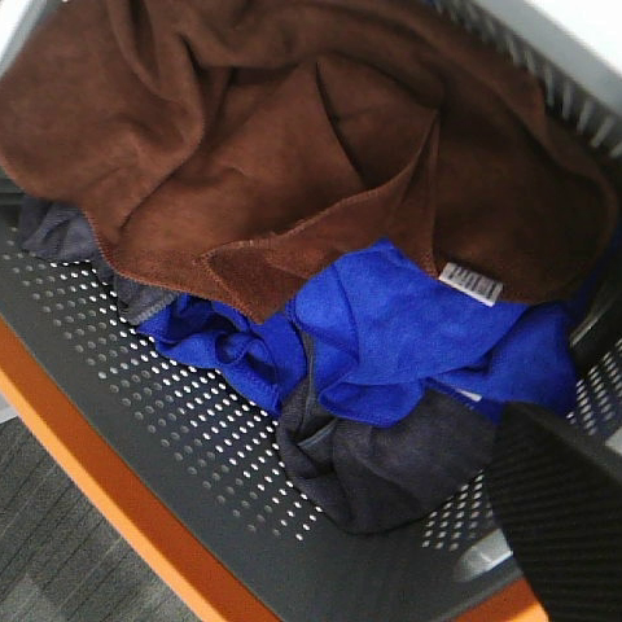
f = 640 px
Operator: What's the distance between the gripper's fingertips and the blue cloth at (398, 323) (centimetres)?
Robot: 24.6cm away.
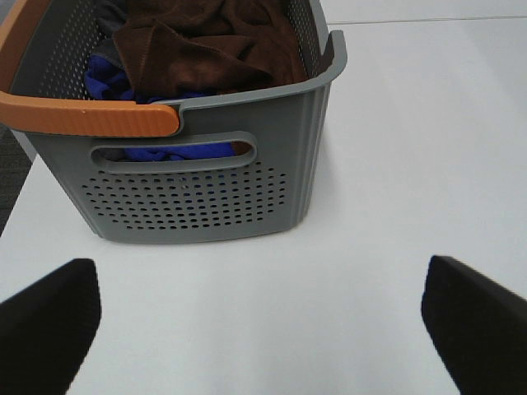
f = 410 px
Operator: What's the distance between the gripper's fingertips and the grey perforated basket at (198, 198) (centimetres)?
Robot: 23.3cm away.
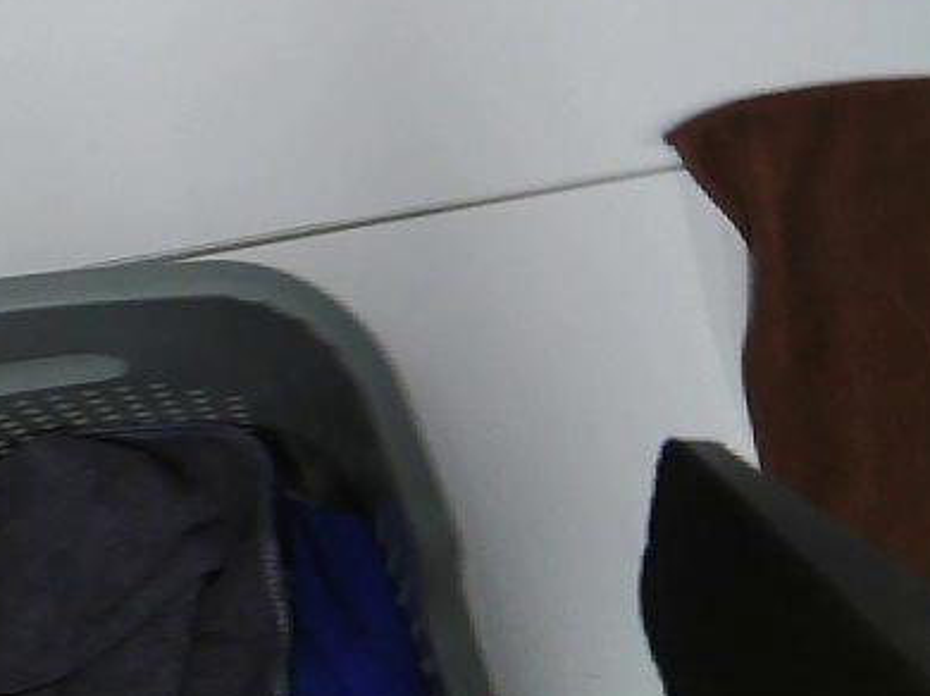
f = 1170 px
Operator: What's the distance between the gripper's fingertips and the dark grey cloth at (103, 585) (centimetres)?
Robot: 28.3cm away.
